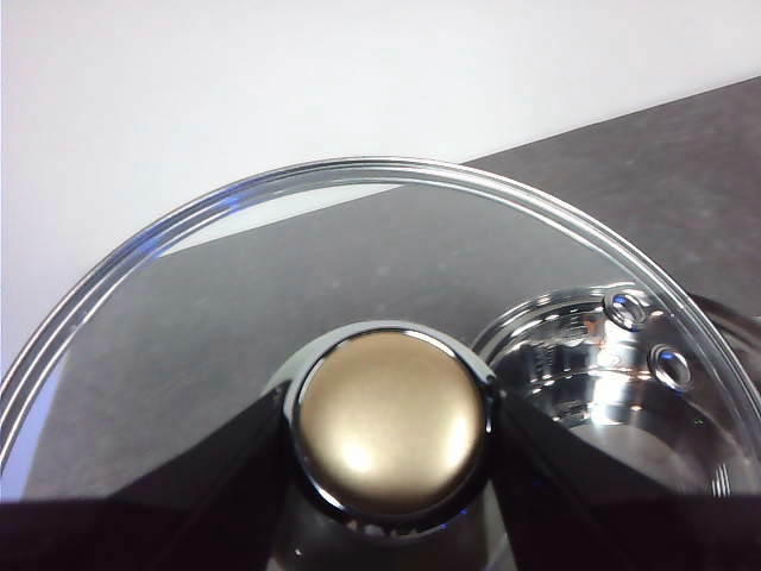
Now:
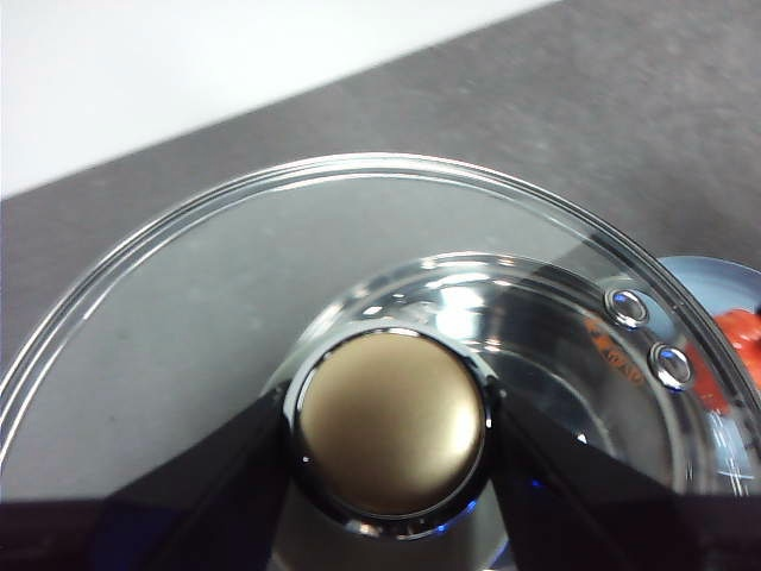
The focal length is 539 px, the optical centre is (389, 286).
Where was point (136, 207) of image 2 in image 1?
[336, 239]
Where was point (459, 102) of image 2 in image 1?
[623, 172]
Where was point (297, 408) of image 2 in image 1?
moved
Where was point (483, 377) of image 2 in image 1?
moved
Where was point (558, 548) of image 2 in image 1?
on the gripper
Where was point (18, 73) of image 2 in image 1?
[270, 130]
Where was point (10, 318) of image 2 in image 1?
[237, 311]
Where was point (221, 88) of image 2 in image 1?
[413, 151]
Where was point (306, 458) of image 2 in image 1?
moved
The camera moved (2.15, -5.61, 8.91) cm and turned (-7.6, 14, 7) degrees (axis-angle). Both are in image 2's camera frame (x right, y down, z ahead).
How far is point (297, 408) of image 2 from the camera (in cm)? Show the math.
In image 1: it moved, so can't triangulate
Depth by eye ~ 10.7 cm
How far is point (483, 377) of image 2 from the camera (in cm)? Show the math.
In image 1: it moved, so can't triangulate
Depth by eye ~ 11.2 cm
